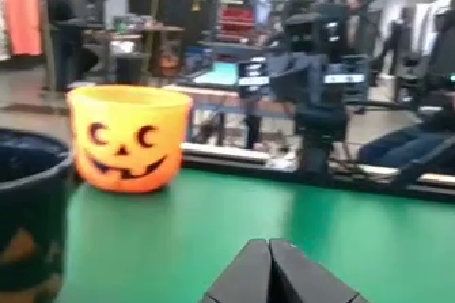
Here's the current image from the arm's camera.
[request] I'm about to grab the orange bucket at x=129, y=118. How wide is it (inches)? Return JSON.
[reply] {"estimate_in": 6.0}
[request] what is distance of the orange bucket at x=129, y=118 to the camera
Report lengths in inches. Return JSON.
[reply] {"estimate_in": 22.8}
